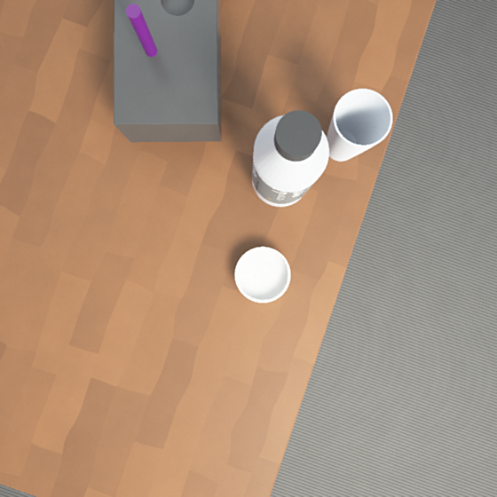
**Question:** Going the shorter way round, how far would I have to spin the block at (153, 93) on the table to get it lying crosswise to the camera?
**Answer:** 89 degrees

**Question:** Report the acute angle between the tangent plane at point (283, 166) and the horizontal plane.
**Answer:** 58 degrees

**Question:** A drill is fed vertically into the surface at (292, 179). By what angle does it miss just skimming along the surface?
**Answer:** 32 degrees

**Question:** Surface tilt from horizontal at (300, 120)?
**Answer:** 0 degrees

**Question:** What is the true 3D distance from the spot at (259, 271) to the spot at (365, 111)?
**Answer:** 172 mm

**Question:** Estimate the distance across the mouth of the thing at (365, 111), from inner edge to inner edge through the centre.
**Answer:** 45 mm

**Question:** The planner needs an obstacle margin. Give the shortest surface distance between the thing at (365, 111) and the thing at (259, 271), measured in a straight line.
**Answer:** 105 mm

